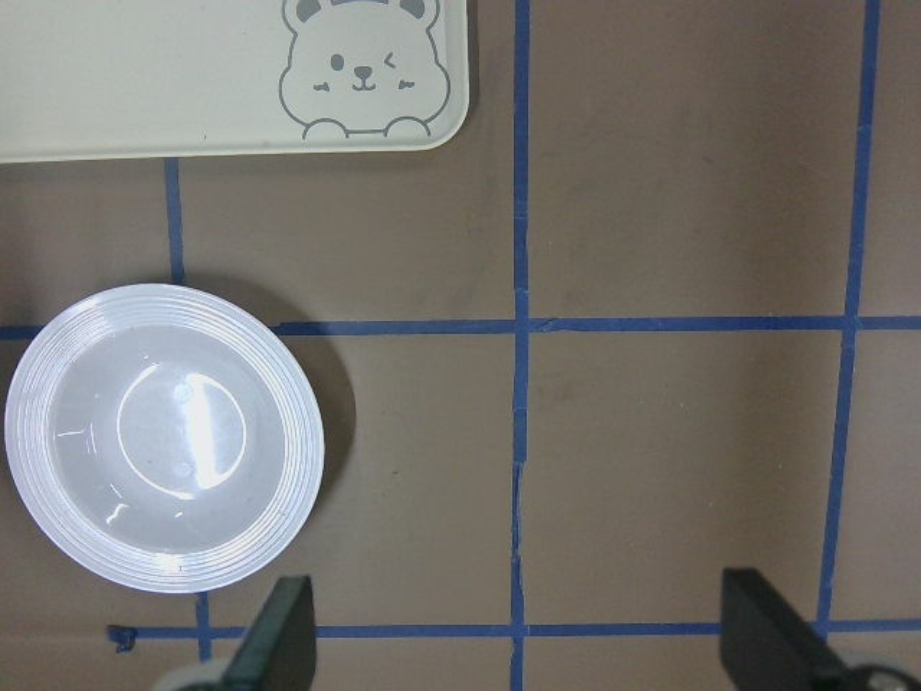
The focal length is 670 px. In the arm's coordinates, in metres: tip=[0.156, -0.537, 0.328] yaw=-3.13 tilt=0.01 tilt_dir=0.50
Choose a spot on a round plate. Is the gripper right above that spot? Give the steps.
Round plate: at (164, 428)
Where the gripper would land: (486, 380)
Error right in the picture: about -0.237 m
Error up in the picture: about -0.030 m
Picture right, in the arm's axes = (cos(yaw), sin(yaw)) = (cos(-3.13), sin(-3.13)) = (-1.000, -0.012)
Picture up, in the arm's axes = (-sin(yaw), cos(yaw)) = (0.012, -1.000)
Move = error right * picture right + error up * picture up = -0.237 * (-1.000, -0.012) + (-0.030) * (0.012, -1.000) = (0.237, 0.033) m
New position = tip + move = (0.156, -0.537) + (0.237, 0.033) = (0.393, -0.504) m
Length of the move = sqrt(0.237^2 + 0.033^2) = 0.239 m
Lined up (within 0.02 m)? 0.239 >= 0.02, so no
